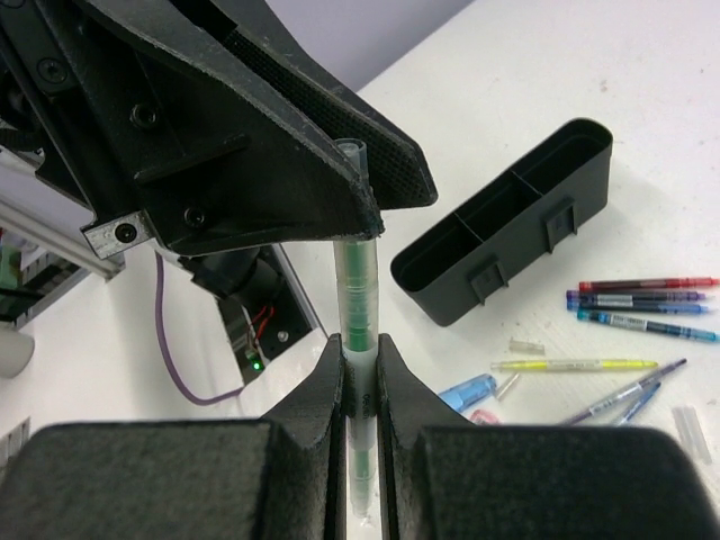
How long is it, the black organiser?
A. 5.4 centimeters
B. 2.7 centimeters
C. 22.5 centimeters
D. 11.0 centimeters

C. 22.5 centimeters

